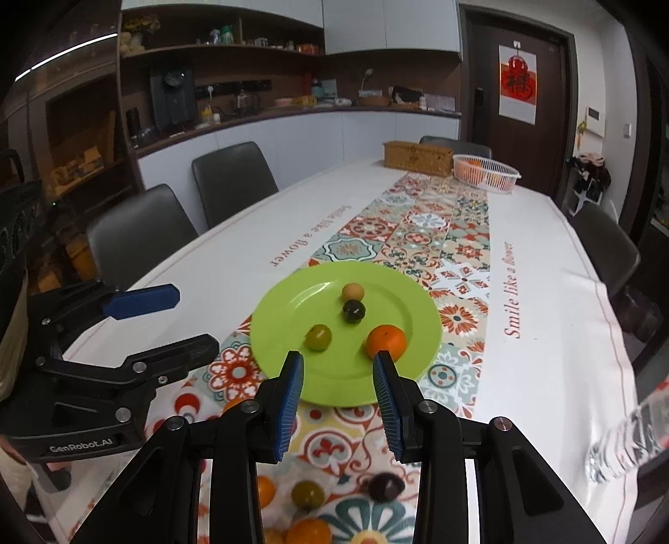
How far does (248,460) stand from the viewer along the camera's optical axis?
0.054 meters

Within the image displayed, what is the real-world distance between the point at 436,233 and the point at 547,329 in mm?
283

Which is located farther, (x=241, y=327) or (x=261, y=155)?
(x=261, y=155)

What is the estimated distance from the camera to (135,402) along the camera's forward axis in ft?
0.245

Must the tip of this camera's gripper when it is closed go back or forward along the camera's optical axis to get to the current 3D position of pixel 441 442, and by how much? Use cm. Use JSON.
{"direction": "back", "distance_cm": 6.9}

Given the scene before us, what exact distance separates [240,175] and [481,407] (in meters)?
1.154

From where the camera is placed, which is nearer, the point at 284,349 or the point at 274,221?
the point at 284,349

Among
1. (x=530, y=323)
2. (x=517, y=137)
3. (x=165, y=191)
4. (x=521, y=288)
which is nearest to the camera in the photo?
(x=530, y=323)

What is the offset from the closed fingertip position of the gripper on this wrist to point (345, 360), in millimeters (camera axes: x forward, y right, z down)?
(135, 7, 39)

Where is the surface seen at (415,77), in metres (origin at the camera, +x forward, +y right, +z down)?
(1.450, 0.601, -1.645)

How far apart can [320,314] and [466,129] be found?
1.998 m

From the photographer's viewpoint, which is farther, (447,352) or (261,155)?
(261,155)

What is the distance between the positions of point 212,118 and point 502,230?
5.010 feet

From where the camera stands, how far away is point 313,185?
758 millimetres

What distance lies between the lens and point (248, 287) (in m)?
0.377

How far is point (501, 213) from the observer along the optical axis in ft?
1.883

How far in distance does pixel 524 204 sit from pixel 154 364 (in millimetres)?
938

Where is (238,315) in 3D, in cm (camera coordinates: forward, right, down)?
(33.1, -13.6, 3.7)

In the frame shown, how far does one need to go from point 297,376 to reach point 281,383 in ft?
0.037

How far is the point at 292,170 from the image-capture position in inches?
55.71

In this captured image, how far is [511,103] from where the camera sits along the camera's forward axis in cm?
132.7

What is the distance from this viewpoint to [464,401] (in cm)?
22.0

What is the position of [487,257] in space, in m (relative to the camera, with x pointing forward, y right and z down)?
(0.413, 0.272, -0.057)

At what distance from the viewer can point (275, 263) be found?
0.423m

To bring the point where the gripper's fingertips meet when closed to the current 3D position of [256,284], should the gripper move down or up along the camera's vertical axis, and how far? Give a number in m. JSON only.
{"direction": "up", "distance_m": 0.042}

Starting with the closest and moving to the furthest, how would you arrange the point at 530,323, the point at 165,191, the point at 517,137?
1. the point at 530,323
2. the point at 165,191
3. the point at 517,137

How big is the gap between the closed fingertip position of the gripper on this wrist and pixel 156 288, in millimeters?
132
